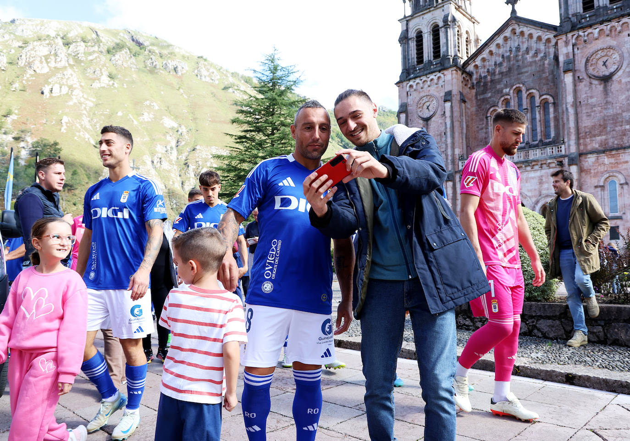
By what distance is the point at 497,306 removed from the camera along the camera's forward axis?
3.31 m

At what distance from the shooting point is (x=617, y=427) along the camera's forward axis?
3.18m

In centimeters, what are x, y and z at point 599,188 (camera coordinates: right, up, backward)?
(1563, 176, -2412)

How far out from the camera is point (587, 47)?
81.9 feet

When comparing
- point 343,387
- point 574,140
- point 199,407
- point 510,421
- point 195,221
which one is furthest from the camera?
point 574,140

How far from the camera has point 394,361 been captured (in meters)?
2.30

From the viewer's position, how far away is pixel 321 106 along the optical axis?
276 cm

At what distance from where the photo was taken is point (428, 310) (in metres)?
2.21

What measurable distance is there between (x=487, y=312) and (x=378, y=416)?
1545 millimetres

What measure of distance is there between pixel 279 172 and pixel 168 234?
14.5 ft

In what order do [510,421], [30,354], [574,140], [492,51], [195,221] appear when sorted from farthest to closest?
[492,51]
[574,140]
[195,221]
[510,421]
[30,354]

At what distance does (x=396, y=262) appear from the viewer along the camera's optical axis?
7.63 feet

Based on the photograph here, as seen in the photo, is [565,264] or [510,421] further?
[565,264]

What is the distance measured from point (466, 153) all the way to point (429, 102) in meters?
4.28

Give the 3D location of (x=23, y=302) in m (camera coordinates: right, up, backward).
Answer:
(-1.75, -0.49, -2.63)

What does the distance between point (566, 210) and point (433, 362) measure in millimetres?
4901

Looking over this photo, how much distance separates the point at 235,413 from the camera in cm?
362

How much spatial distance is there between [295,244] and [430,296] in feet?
2.92

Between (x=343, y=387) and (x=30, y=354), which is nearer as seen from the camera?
(x=30, y=354)

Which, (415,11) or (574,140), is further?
(415,11)

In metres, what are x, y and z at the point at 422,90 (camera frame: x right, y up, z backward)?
(7.48, 8.99, -30.44)

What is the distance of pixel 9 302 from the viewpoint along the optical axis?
2.66 meters

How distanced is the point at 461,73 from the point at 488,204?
2912 cm
